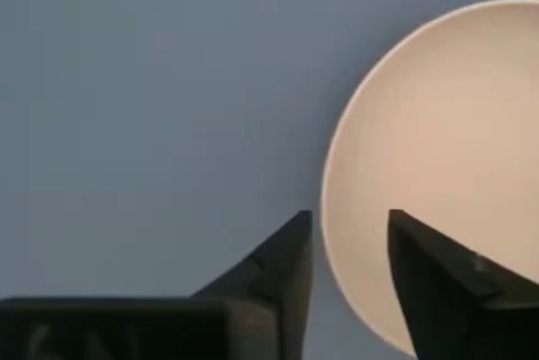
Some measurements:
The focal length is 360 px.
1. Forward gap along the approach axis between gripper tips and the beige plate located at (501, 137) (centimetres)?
7.2 cm
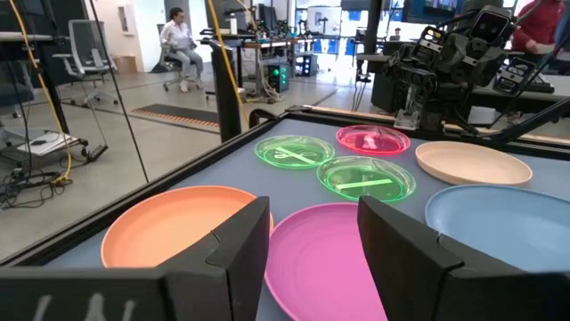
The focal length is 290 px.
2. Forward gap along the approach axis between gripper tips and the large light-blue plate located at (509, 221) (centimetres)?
23.4 cm
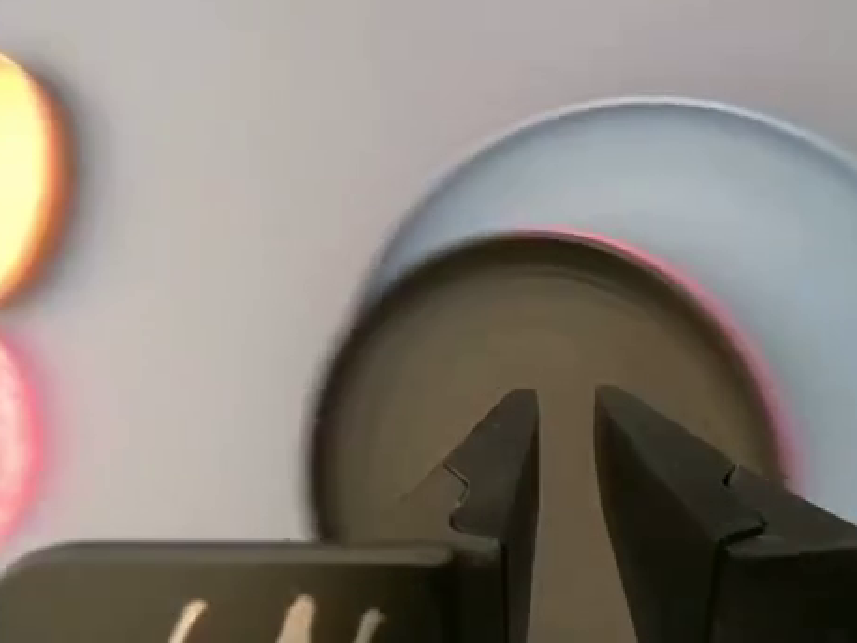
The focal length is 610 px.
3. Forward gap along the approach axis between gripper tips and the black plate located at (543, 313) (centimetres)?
13.1 cm
